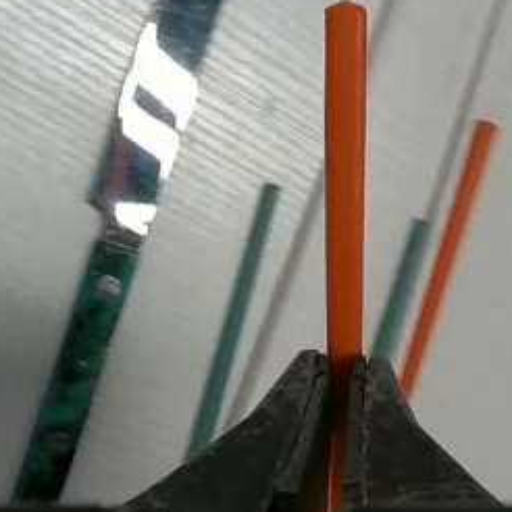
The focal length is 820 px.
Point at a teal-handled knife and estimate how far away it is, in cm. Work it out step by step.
Position in the image: (161, 88)
Opposite edges: (99, 162), (163, 182)
Apparent size = √((163 - 99)² + (182 - 162)²) = 67 px
Actual size ≈ 1.8 cm
Depth = focal length × actual size / apparent size = 820 × 1.8 / 67 = 22.0 cm
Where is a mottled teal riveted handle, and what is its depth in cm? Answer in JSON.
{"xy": [63, 415], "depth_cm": 23.1}
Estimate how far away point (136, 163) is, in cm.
23.1
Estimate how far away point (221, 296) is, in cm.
24.9
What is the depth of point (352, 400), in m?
0.12
